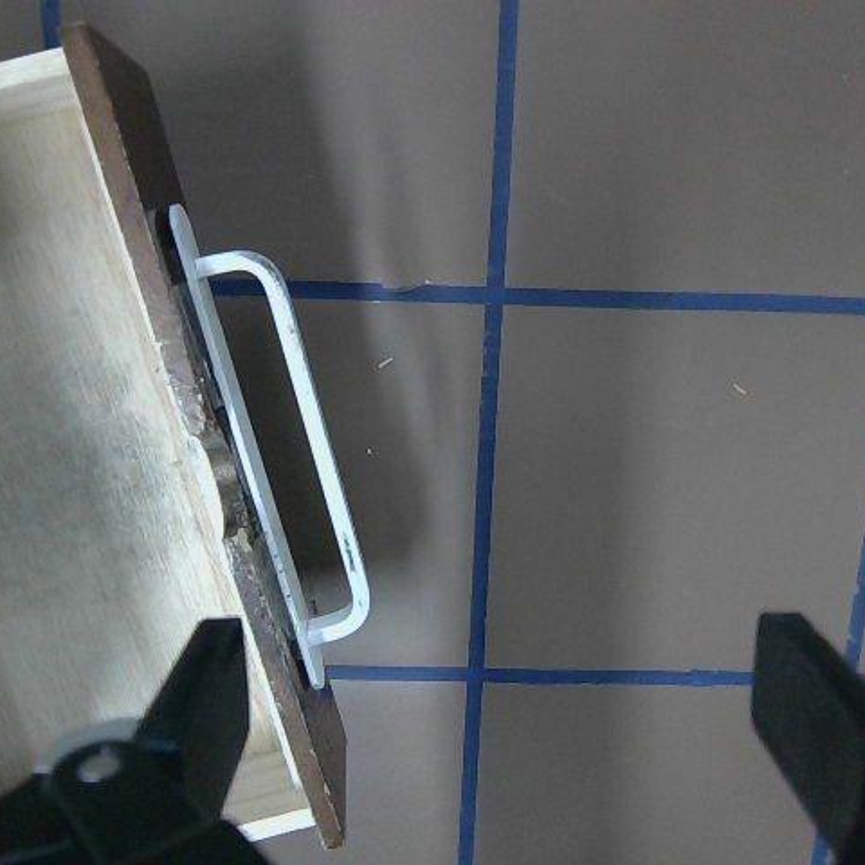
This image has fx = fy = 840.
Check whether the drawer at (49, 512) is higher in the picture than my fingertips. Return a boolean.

True.

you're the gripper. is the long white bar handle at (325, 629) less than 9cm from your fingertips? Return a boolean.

False

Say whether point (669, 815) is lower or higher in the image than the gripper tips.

In the image, point (669, 815) appears lower than the gripper tips.

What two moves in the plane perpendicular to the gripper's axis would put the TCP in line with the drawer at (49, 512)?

The gripper should go 18.9cm left and 4.2cm down.

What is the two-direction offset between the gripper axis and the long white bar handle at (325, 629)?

Move the gripper 6.2cm left and 8.2cm down.

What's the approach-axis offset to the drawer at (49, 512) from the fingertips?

Close to 20.7cm.

